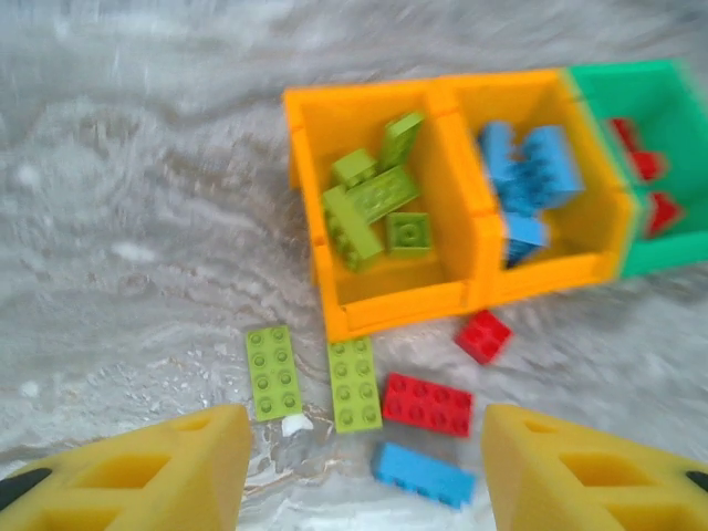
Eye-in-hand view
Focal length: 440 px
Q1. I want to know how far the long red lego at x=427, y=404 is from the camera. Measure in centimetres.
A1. About 30.6 centimetres from the camera.

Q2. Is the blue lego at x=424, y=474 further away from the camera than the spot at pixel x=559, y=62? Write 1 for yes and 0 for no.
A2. 0

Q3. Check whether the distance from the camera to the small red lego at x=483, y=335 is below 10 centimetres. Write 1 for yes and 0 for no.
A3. 0

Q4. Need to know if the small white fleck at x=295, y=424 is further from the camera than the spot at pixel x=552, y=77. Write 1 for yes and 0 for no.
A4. 0

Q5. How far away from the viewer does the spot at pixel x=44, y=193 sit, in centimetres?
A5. Around 34.2 centimetres.

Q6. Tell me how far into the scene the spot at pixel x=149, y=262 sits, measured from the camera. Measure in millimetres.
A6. Approximately 334 millimetres.

